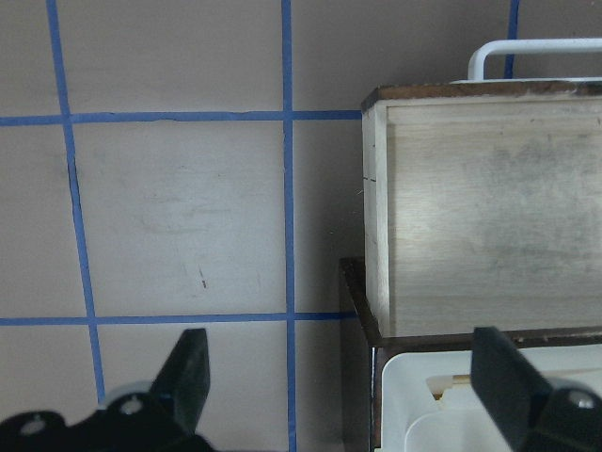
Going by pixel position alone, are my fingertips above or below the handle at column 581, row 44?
below
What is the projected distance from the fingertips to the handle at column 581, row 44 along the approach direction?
26.4 centimeters
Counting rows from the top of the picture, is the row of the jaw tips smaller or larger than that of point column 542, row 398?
smaller
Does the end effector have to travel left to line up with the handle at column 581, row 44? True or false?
false
